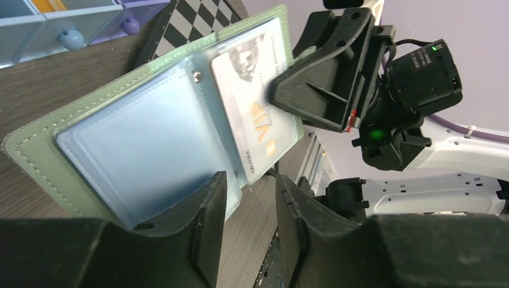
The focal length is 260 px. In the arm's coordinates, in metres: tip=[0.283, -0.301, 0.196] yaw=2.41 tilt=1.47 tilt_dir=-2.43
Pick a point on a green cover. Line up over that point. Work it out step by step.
Green cover: pixel (29, 145)
Spot straight below the gripper: (101, 225)
Offset right in the picture: about -0.095 m
Offset up in the picture: about -0.015 m, ignoring height (the point only appears above the landing spot because of the viewpoint)
Picture right, in the arm's axes = (cos(yaw), sin(yaw)) = (cos(2.41), sin(2.41)) = (-0.744, 0.668)
Picture up, in the arm's axes = (-sin(yaw), cos(yaw)) = (-0.668, -0.744)
Move = offset right * picture right + offset up * picture up = -0.095 * (-0.744, 0.668) + (-0.015) * (-0.668, -0.744) = (0.081, -0.052) m
Target = tip + move = (0.283, -0.301) + (0.081, -0.052) = (0.364, -0.353) m
Distance to move = sqrt(0.081^2 + (-0.052)^2) = 0.096 m
Already lined up (within 0.02 m)? 0.096 >= 0.02, so no
